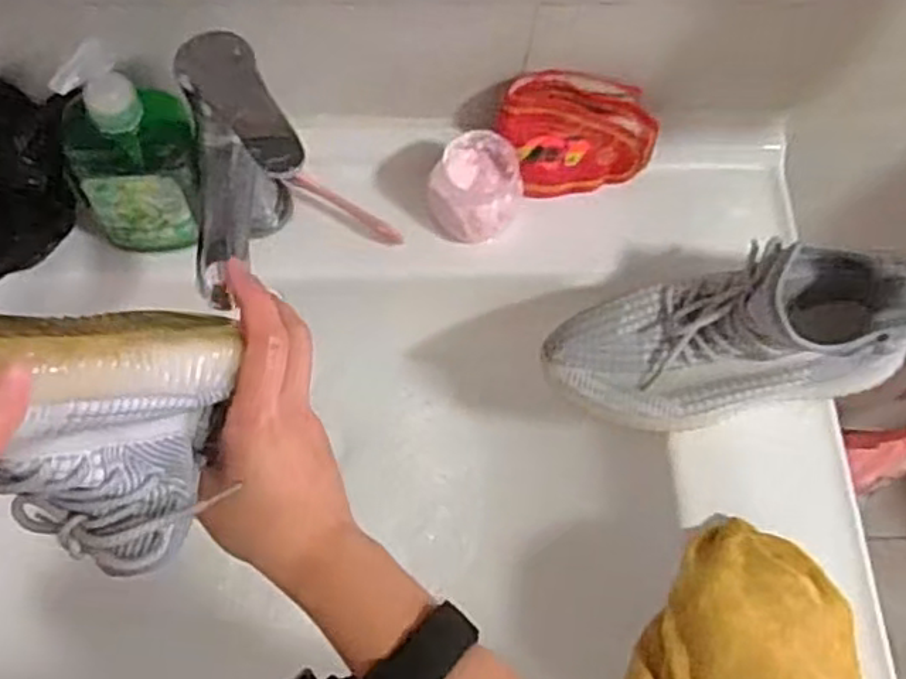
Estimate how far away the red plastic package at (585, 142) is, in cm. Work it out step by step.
Opposite edges: (491, 125), (659, 125)
Real size: about 12.1 cm
Size in pixels = 659 - 491 = 168 px
Focal length: about 850 px
Depth = focal length * real size / size in pixels = 850 * 12.1 / 168 = 61.2 cm
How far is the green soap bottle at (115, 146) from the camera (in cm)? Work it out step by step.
Opposite edges: (98, 40), (140, 252)
Real size: about 13.6 cm
Size in pixels = sqrt((140 - 98)^2 + (252 - 40)^2) = 216 px
Depth = focal length * real size / size in pixels = 850 * 13.6 / 216 = 53.5 cm
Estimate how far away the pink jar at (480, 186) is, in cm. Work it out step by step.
Opposite edges: (474, 130), (474, 244)
Real size: about 8.2 cm
Size in pixels = 244 - 130 = 114 px
Depth = focal length * real size / size in pixels = 850 * 8.2 / 114 = 61.1 cm
